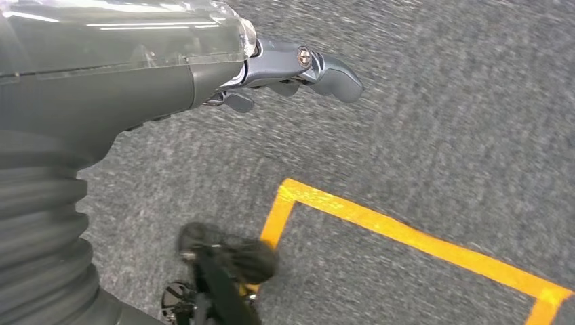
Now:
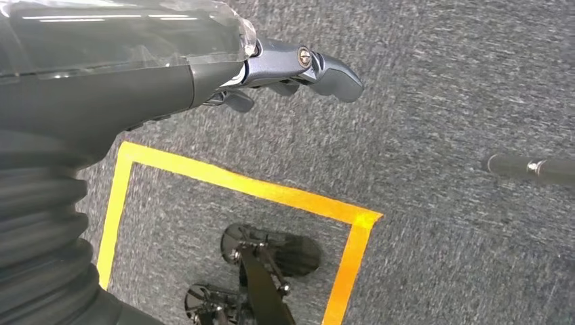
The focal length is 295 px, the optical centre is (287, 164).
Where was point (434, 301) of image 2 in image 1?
out of view
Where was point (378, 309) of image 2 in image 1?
out of view
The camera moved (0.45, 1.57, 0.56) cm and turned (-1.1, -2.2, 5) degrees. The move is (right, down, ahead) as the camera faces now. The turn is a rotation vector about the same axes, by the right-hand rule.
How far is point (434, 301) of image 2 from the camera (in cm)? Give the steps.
In image 1: out of view, so can't triangulate
Depth ~ 44.0 cm
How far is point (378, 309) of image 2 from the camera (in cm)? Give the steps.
In image 1: out of view, so can't triangulate
Depth ~ 44.6 cm
